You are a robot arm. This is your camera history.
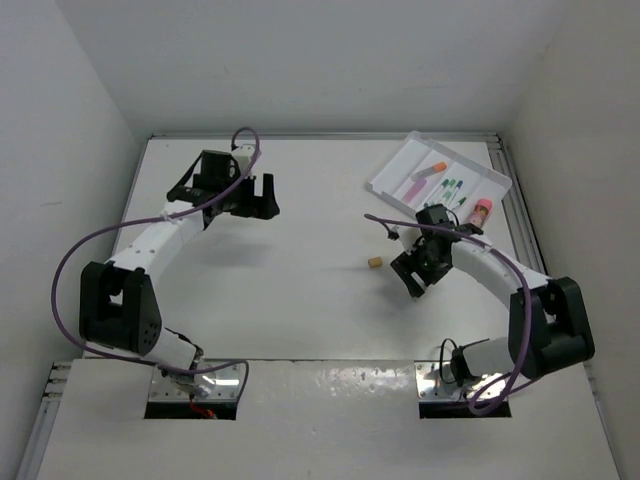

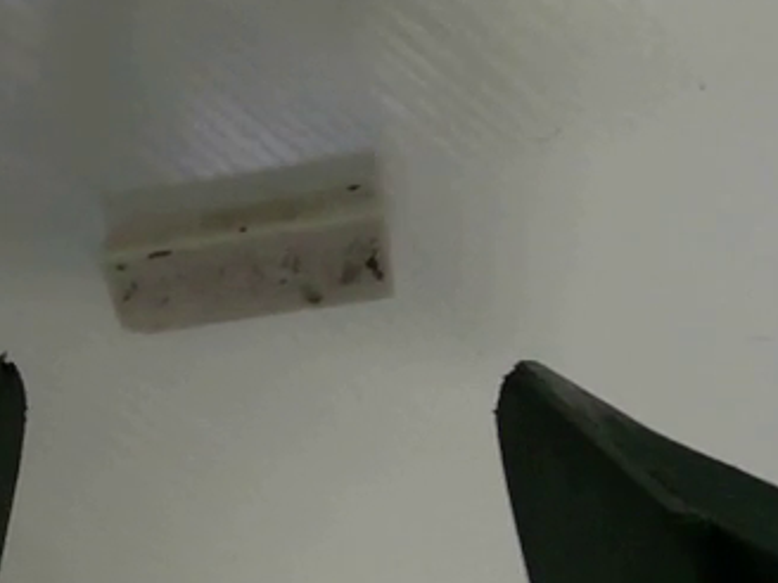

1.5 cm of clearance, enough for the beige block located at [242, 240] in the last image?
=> no
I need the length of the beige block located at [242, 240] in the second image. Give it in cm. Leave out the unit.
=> 5.3
